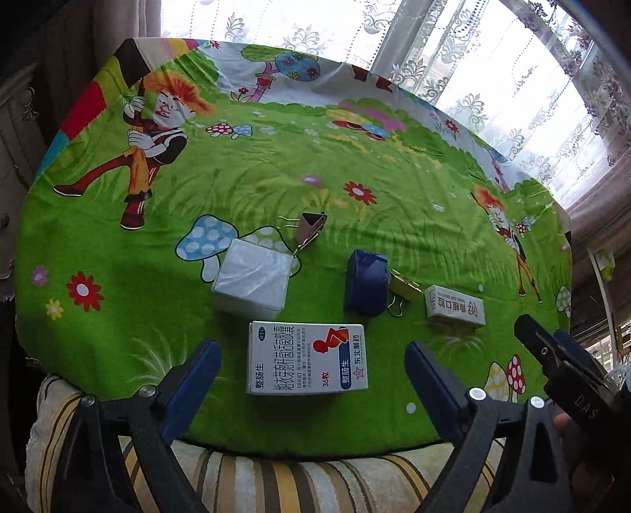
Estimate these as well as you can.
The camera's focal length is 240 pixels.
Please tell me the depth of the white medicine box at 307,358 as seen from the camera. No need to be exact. 13 centimeters or so.
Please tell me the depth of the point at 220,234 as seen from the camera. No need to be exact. 19 centimeters or so.
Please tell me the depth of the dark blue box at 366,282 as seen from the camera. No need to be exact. 18 centimeters or so.
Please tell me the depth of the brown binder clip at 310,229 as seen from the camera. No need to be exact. 19 centimeters or so.
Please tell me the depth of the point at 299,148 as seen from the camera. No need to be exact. 28 centimeters or so.
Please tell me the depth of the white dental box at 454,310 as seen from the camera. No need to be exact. 20 centimeters or so.
